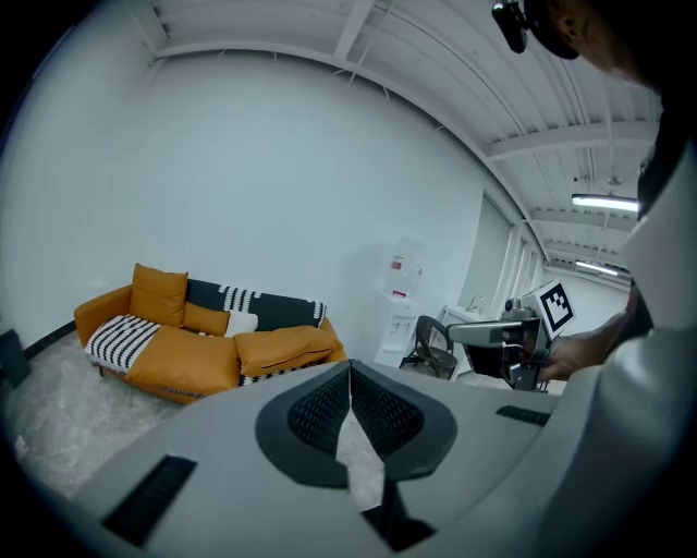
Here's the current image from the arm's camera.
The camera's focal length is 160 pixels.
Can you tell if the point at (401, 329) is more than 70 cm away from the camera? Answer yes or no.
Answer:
yes
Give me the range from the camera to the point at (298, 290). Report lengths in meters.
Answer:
About 1.253 m from the camera.
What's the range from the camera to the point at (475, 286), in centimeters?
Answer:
The point at (475, 286) sits about 215.8 cm away.
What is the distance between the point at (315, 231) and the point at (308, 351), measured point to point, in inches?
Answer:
33.1 in
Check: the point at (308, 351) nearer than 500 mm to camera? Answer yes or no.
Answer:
no
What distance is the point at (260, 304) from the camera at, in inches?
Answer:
Close to 43.8 in.
